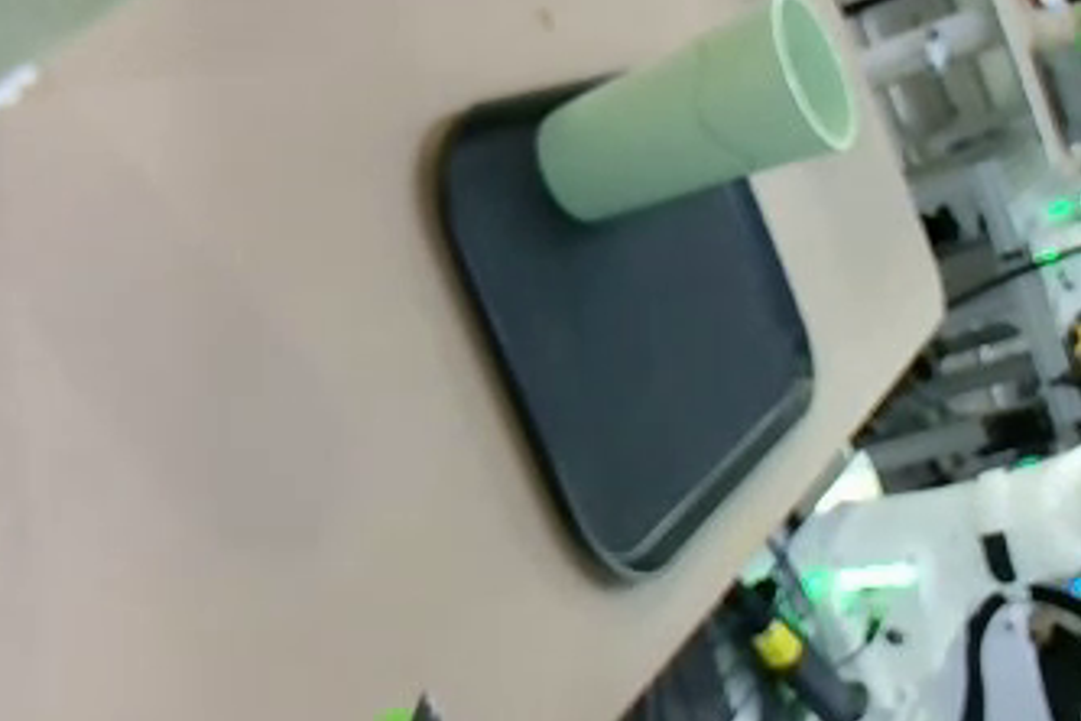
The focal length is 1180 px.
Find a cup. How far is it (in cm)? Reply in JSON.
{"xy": [754, 95], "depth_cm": 56.3}
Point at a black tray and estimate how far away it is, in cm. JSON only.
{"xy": [644, 332], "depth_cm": 69.4}
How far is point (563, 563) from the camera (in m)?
0.57
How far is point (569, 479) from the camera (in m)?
0.59
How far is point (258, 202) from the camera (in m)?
0.46
